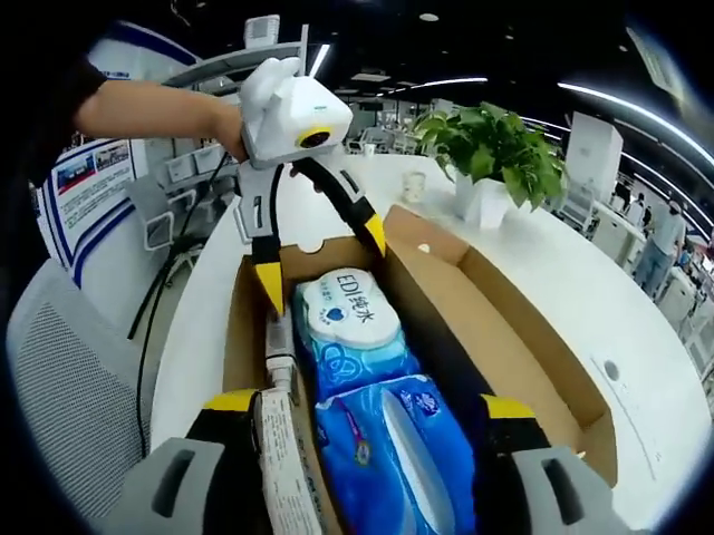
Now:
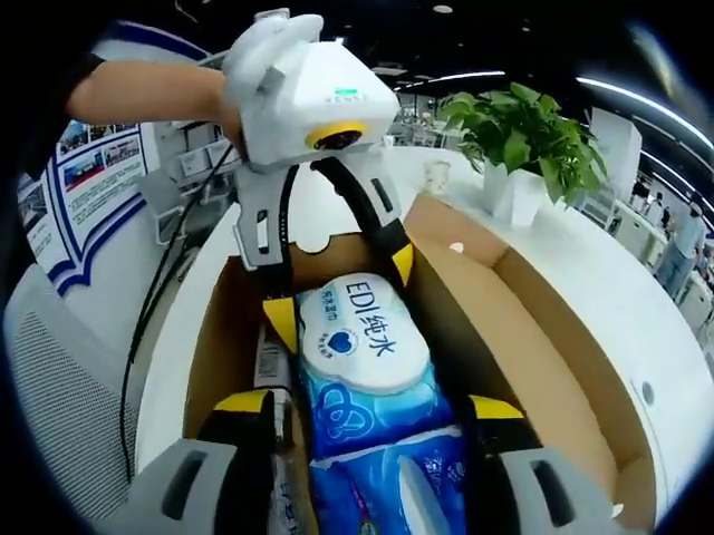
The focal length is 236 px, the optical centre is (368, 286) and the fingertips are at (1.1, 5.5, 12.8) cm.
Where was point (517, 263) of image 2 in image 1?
[477, 260]
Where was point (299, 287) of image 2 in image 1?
[301, 278]
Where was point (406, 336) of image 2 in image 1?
[382, 309]
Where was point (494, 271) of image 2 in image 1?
[459, 268]
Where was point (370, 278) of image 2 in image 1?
[355, 272]
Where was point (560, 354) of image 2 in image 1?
[514, 332]
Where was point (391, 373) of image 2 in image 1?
[373, 334]
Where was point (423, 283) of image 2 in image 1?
[394, 274]
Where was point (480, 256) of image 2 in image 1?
[445, 256]
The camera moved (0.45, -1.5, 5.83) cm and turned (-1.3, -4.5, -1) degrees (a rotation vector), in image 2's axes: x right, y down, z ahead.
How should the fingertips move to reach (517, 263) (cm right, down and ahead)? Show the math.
Same point in image 1: (477, 260)
Lens distortion: too large to triangulate
Depth by eye ≈ 23.6 cm
Right of the camera ≈ 17.4 cm
Down from the camera ≈ -2.7 cm
Offset = (right, down, depth) - fingertips = (17.4, -2.7, 23.6) - (1.1, 5.5, 12.8) = (16.3, -8.2, 10.8) cm
Between the fingers? no
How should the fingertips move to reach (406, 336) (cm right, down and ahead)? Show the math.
Same point in image 1: (382, 309)
Lens distortion: small
Corrected for the turn = (382, 309) rotated by (1.3, 4.5, 1) degrees = (400, 304)
Parallax in y = 304 - 336 = -32 px
Pixels from centre = 304 - 286 = 18 px
Depth = (focal length · move down - pixels from centre · move ahead) / parallax = (236 · (-1.5) - 18 · 5.83) / (-32) = (-354 - 104.94) / (-32) = -458.94 / (-32) = 14.3 cm
Right of the camera = (x - centre x) · depth / focal length = (406 - 368) · 14.3 / 236 = 2.3 cm
Down from the camera = (y - centre y) · depth / focal length = (336 - 286) · 14.3 / 236 = 3.0 cm
Offset = (right, down, depth) - fingertips = (2.3, 3.0, 14.3) - (1.1, 5.5, 12.8) = (1.2, -2.5, 1.5) cm
Between the fingers? no
